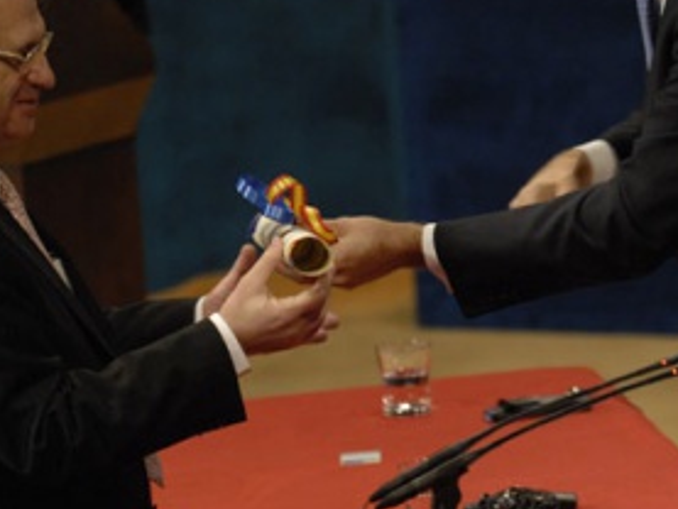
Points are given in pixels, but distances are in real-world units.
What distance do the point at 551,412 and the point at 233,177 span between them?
37.3ft

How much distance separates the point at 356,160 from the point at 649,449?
1092 centimetres

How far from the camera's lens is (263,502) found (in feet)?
23.7

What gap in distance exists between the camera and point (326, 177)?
18470mm

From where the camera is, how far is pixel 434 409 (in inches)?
319

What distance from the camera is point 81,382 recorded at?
5875 millimetres

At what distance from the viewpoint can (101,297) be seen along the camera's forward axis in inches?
414

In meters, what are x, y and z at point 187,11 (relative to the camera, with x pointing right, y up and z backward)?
(-0.56, 0.90, -18.27)

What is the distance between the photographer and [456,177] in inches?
624

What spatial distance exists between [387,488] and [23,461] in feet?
2.80

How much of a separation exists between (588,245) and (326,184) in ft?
39.9

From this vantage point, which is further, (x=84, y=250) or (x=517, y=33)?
(x=517, y=33)

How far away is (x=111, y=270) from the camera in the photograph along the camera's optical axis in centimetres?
1071

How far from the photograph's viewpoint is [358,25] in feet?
59.9

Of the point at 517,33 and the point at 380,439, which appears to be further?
the point at 517,33

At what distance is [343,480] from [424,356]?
3.22 feet

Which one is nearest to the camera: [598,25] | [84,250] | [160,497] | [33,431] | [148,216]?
[33,431]

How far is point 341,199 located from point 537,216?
1202 cm

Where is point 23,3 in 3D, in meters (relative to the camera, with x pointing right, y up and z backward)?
(-0.39, 0.31, -6.06)

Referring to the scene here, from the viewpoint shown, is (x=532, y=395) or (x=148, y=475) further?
(x=532, y=395)

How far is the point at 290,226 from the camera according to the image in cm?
634

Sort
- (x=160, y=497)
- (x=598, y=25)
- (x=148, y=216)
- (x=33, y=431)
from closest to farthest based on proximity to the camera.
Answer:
(x=33, y=431) < (x=160, y=497) < (x=598, y=25) < (x=148, y=216)

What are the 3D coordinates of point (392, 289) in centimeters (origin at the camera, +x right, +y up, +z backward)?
(19, -13, -1772)
